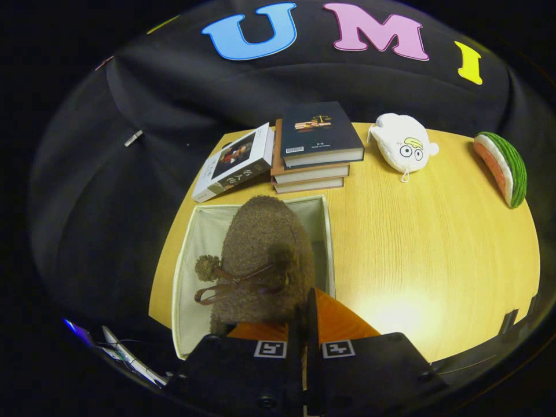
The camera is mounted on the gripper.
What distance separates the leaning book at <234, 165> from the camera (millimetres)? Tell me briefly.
Roughly 440 millimeters.
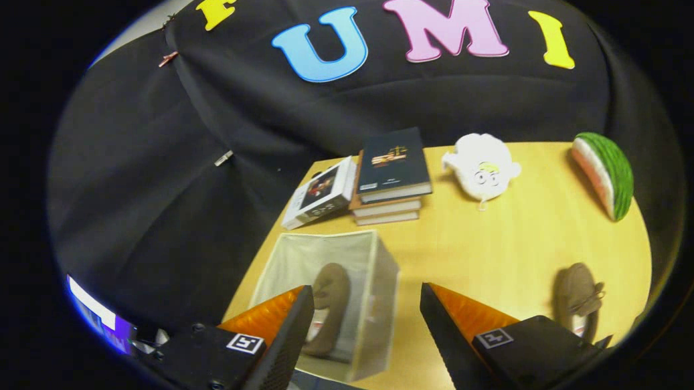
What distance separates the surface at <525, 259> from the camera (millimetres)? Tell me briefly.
Roughly 304 millimeters.
